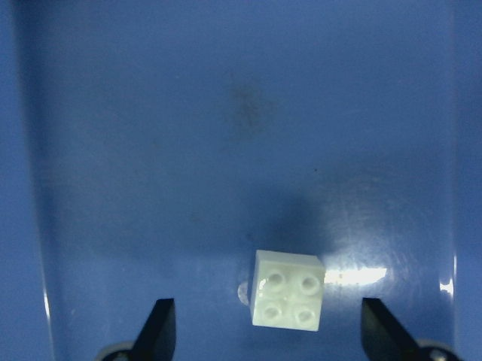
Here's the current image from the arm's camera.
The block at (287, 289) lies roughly 12 mm from the fingertips.
